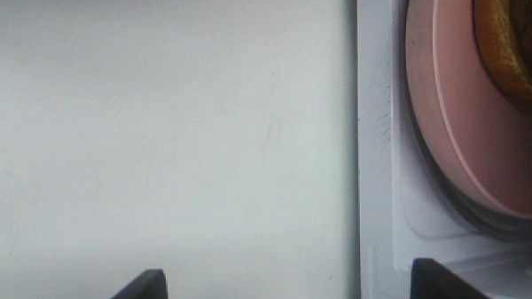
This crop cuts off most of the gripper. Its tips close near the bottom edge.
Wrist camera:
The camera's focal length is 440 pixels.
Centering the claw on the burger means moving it 14.6 cm to the right and 6.7 cm up.
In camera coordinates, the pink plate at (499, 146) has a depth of 30.8 cm.
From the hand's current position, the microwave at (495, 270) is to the right.
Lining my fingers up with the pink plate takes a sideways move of 15.3 cm to the right.
